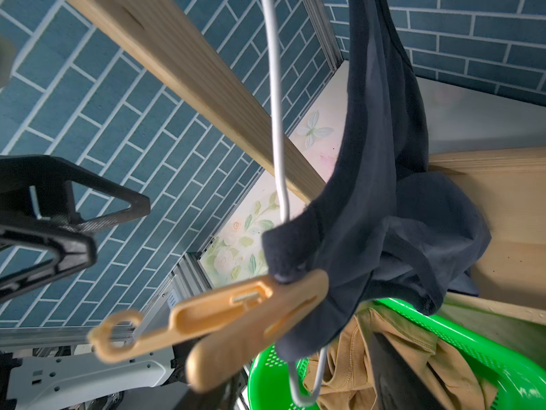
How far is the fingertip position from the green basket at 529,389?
Approximately 35.9 cm
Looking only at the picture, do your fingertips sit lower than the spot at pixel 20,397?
No
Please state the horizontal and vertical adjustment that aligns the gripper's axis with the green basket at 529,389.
Right 27.3 cm, then down 21.0 cm
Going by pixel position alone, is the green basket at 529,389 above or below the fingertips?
Below
